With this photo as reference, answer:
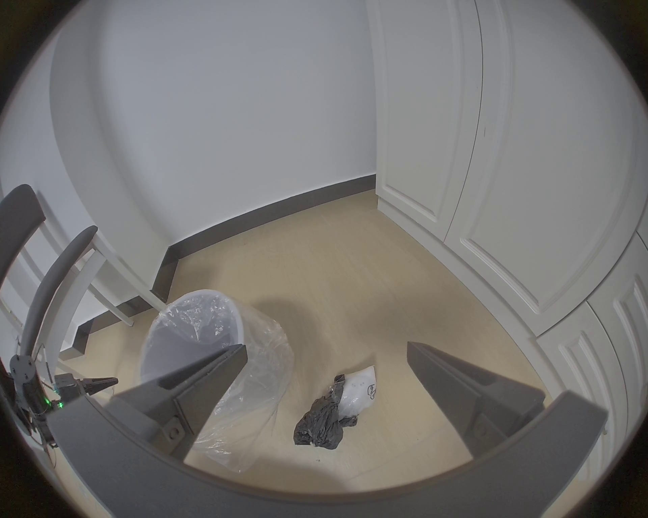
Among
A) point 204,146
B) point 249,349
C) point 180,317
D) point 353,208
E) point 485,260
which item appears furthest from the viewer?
point 353,208

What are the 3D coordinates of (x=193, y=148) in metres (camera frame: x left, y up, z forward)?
(0.515, 0.440, 0.516)

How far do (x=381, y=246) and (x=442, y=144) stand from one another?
1.322ft

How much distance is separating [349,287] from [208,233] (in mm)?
725

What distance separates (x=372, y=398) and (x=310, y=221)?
732 mm

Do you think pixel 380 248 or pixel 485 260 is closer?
pixel 485 260

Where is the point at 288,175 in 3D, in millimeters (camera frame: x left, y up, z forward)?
(168, 395, 760)

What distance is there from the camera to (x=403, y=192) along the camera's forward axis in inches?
23.50

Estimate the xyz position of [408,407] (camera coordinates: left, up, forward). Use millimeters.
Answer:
(-188, -330, 295)

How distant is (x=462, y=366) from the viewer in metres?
0.05

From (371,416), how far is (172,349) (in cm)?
44.0

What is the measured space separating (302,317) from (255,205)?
58.8 centimetres

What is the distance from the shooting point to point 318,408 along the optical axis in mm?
259

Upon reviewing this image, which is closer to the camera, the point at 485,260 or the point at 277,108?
the point at 485,260

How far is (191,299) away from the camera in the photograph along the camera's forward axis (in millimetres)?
285

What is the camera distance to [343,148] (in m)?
0.77

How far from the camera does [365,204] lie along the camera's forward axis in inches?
34.84

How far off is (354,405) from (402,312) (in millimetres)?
281

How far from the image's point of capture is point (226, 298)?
0.27 meters

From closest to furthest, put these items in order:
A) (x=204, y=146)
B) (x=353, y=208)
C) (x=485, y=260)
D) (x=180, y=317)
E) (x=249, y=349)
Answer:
(x=249, y=349) → (x=180, y=317) → (x=485, y=260) → (x=204, y=146) → (x=353, y=208)

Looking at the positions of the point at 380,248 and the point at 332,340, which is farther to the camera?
the point at 380,248

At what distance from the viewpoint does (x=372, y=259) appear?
24.10 inches

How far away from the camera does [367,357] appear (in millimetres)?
393
